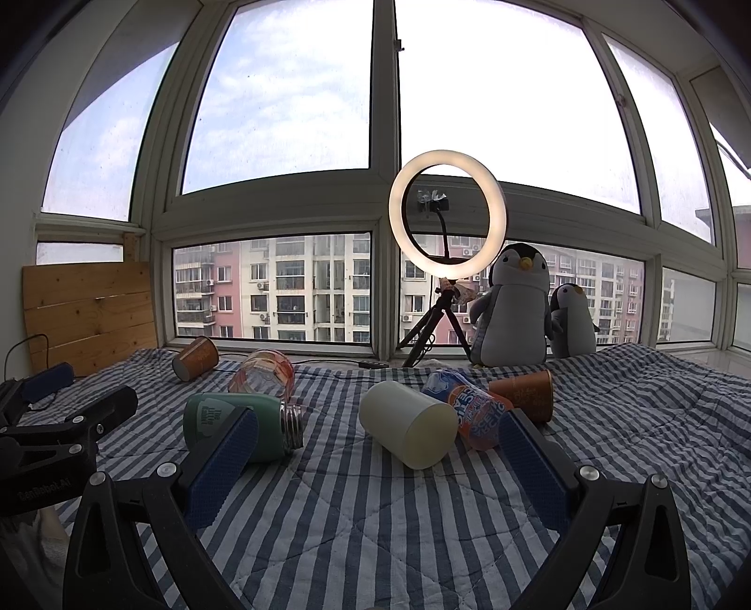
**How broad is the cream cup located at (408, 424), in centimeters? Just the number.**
6.7

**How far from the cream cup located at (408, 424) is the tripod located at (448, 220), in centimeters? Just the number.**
47.8

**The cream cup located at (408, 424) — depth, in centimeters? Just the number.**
24.8

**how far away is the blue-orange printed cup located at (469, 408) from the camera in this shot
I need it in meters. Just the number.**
0.288

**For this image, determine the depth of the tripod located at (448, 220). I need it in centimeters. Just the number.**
58.4

